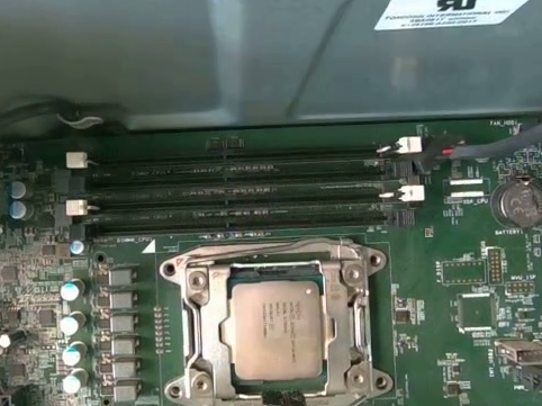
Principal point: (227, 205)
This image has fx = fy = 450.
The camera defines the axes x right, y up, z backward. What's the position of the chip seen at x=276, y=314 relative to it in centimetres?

(2.1, -4.7, -19.6)

